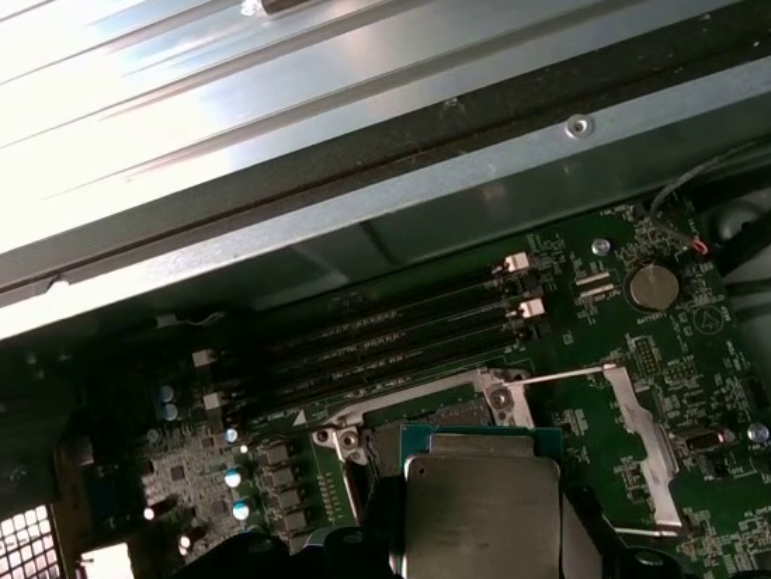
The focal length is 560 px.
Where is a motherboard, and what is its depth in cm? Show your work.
Location: (587, 326)
Opposite edges: (134, 421), (764, 391)
Apparent span = √((764 - 134)² + (421 - 391)²) = 631 px
Actual span ≈ 28.6 cm
Depth = focal length · actual span / apparent span = 560 · 28.6 / 631 = 25.4 cm
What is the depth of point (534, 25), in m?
0.278
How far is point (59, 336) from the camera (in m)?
0.207
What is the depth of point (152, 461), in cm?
27.0
